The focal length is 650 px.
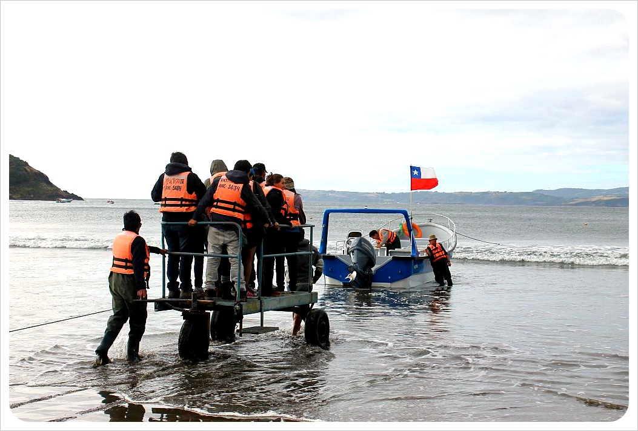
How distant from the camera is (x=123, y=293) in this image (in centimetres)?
799

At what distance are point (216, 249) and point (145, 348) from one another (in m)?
2.17

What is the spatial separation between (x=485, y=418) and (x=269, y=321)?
6348 mm

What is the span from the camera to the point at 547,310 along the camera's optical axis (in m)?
14.0

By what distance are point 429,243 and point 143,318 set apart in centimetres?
1190

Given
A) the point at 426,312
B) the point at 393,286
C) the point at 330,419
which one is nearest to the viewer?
the point at 330,419

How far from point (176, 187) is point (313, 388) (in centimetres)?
309

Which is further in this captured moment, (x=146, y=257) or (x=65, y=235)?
(x=65, y=235)

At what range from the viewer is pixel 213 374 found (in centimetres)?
793

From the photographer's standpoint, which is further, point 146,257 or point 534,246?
point 534,246

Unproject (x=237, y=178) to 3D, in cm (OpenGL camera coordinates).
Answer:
(-102, 47, -816)

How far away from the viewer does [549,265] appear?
26859 mm

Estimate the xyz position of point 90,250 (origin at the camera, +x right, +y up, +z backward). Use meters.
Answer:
(-10.37, -1.61, -29.67)

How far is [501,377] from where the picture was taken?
8.09 m

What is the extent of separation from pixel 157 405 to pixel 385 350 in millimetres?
4006

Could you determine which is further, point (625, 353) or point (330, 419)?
point (625, 353)

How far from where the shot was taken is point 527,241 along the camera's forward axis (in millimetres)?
51469

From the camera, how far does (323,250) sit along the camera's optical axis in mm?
17609

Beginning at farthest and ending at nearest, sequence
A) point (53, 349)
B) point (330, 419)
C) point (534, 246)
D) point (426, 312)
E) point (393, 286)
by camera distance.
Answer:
1. point (534, 246)
2. point (393, 286)
3. point (426, 312)
4. point (53, 349)
5. point (330, 419)

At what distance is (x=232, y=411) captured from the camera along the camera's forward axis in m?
6.48

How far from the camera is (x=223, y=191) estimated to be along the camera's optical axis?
816 centimetres

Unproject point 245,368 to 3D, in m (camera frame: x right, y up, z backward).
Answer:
(-0.94, -1.95, -8.32)

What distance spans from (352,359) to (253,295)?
162 centimetres
